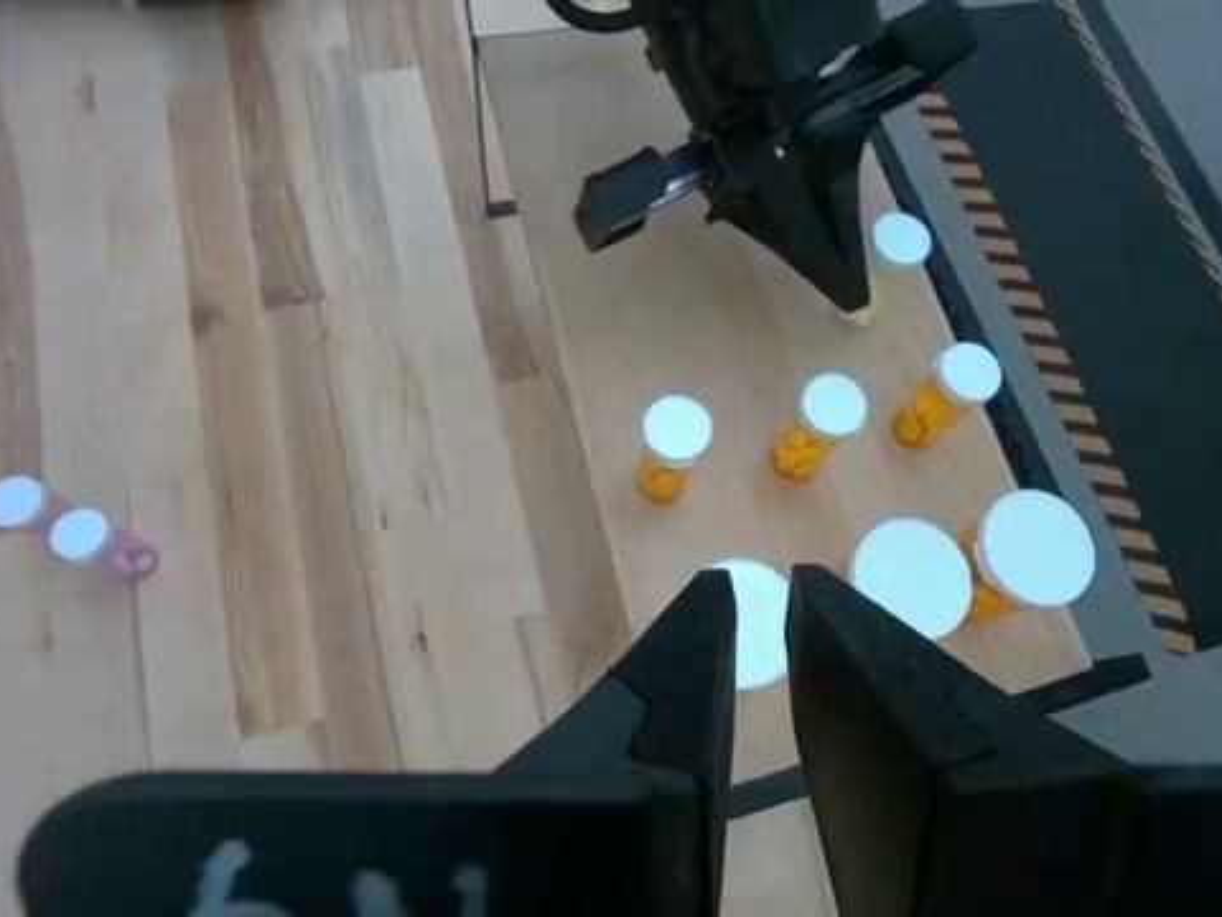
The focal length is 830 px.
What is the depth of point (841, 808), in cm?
8.3
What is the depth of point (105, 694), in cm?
44.0
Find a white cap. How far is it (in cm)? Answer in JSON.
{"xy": [912, 574], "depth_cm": 29.8}
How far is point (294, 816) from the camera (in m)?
0.035
